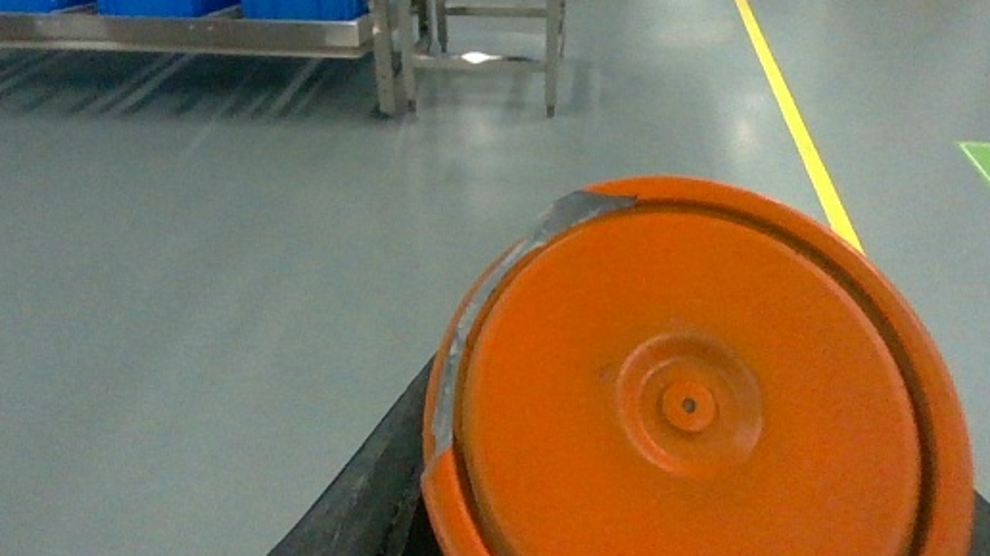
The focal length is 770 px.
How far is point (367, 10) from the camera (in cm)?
240.0
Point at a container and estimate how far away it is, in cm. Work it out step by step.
Location: (695, 424)
Edge pixels: (426, 408), (960, 408)
Apparent size = 960 − 426 = 534 px
Physical size ≈ 4.6 cm
Depth = focal length × physical size / apparent size = 770 × 4.6 / 534 = 6.6 cm
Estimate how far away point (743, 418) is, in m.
0.066
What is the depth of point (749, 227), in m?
0.068
